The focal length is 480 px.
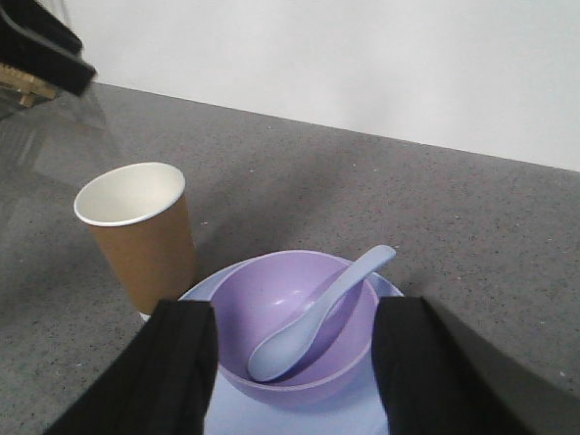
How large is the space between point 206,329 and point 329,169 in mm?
546

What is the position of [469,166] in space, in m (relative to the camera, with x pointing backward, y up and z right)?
(-0.608, 0.065, 0.226)

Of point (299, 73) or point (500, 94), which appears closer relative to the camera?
point (500, 94)

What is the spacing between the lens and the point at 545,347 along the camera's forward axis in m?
0.388

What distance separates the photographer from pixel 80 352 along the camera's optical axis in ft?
1.435

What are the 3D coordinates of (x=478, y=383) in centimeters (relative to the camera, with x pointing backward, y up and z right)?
(-8.1, -2.7, 3.1)

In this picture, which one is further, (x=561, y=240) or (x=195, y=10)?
(x=195, y=10)

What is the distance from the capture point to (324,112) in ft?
2.407

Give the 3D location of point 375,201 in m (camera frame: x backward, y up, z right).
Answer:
(-0.569, 0.019, 0.101)

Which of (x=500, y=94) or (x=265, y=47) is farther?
(x=265, y=47)

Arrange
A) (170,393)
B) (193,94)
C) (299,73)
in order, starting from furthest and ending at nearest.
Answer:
(193,94)
(299,73)
(170,393)

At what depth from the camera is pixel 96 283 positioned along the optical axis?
508mm

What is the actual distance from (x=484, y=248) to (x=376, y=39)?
0.308 m

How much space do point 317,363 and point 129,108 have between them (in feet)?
2.154

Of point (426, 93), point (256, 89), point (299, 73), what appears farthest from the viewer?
point (256, 89)

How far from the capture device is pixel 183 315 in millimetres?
105

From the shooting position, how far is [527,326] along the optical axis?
405 mm

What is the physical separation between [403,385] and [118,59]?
97.6cm

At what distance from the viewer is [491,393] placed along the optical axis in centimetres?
7.7

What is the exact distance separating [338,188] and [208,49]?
370 millimetres

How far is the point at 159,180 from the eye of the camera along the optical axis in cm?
43.3

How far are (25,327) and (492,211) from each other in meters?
0.488

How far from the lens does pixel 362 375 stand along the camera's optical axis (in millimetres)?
377
